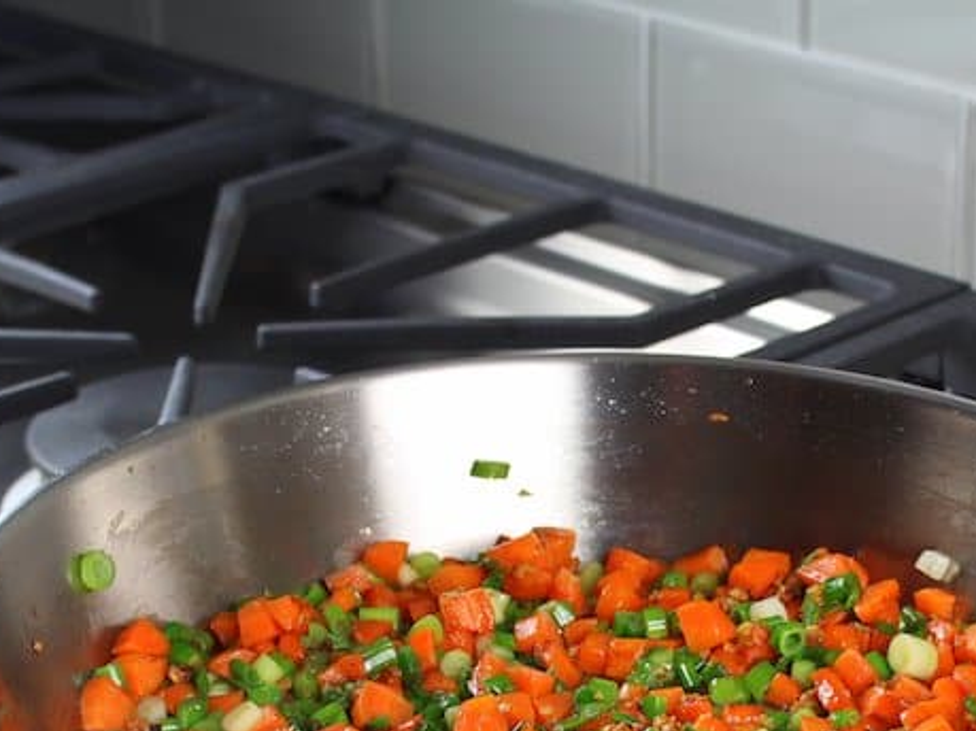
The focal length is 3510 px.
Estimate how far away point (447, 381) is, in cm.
100.2
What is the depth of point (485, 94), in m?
1.292
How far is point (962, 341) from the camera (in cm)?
112.6
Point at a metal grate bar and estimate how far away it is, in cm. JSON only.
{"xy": [539, 328], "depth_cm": 110.6}
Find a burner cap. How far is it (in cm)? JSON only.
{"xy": [135, 409], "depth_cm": 112.7}
